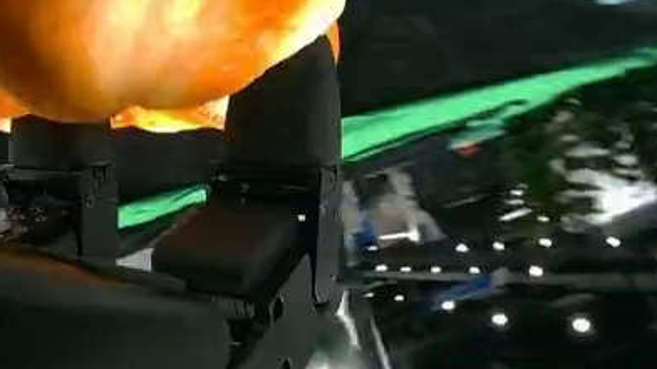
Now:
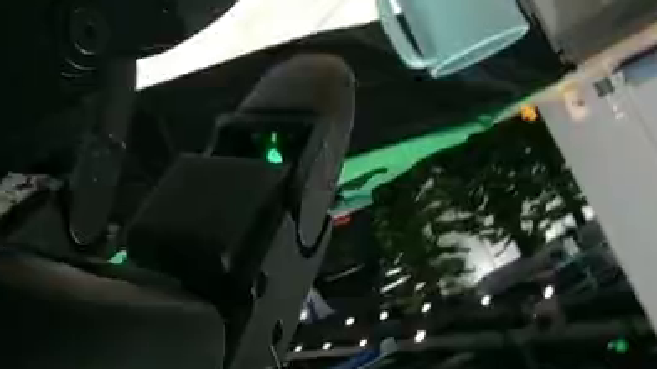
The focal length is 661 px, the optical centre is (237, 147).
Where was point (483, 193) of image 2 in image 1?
[625, 130]
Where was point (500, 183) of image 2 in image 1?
[647, 121]
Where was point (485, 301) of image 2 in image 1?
[612, 242]
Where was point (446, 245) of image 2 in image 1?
[576, 182]
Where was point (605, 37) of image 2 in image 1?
out of view
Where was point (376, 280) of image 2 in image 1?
[494, 211]
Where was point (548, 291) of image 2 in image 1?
out of view
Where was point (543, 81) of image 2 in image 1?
out of view
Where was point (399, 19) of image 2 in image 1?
out of view
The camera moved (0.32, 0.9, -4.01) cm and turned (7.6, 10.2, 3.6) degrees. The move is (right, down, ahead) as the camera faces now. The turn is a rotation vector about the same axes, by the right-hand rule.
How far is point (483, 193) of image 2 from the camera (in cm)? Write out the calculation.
Match in image 1: (625, 130)
Lens distortion: small
Without the rotation = (625, 130) rotated by (-7.6, -10.2, -3.6) degrees = (482, 197)
Disparity in y = 197 - 193 = 4 px, too small to triangulate
Depth ≈ 418.0 cm
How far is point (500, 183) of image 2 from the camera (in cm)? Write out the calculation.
Match in image 1: (647, 121)
Lens distortion: small
Without the rotation = (647, 121) rotated by (-7.6, -10.2, -3.6) degrees = (500, 187)
Disparity in y = 187 - 183 = 4 px, too small to triangulate
Depth ≈ 417.7 cm
